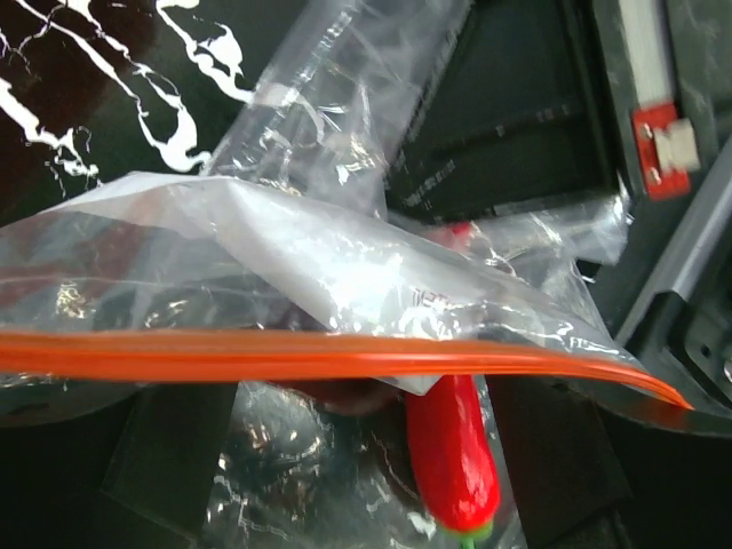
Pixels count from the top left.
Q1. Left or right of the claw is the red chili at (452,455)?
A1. right

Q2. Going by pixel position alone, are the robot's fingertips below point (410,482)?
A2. no

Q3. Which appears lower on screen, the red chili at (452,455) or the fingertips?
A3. the red chili at (452,455)

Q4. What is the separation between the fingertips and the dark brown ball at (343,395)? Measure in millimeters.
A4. 40

